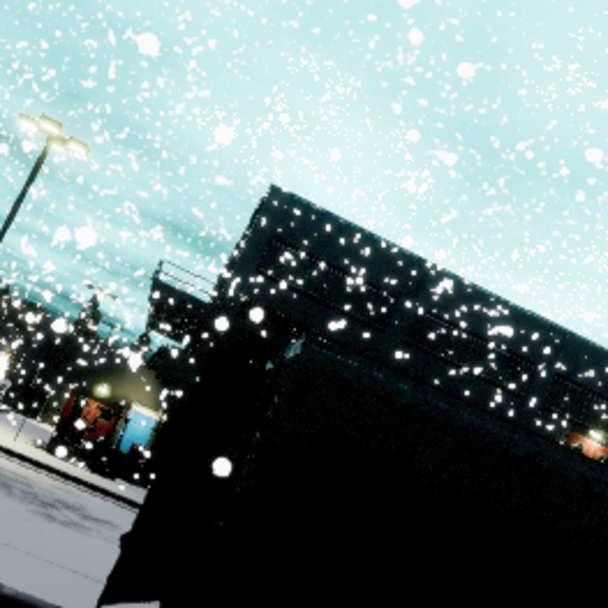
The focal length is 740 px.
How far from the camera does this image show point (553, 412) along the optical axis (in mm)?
37699

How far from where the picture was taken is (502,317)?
37852 millimetres

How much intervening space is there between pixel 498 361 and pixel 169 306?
1666 cm

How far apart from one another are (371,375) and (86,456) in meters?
21.8

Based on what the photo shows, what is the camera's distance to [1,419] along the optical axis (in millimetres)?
31257

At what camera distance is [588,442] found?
37.8m

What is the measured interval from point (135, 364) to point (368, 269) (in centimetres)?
2816

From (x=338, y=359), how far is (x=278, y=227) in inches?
1211

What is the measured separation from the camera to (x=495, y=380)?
37.4 meters

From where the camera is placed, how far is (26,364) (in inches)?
1572

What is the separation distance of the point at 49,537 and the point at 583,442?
3101 centimetres

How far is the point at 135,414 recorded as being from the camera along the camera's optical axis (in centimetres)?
3903

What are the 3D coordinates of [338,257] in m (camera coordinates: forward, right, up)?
(36.42, 1.74, 2.17)

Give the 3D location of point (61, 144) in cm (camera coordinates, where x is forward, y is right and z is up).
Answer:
(2612, -851, 553)

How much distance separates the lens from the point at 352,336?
118 ft

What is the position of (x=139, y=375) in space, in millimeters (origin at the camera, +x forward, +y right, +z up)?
(41348, -9186, -4139)

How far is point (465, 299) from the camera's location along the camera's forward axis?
37550mm
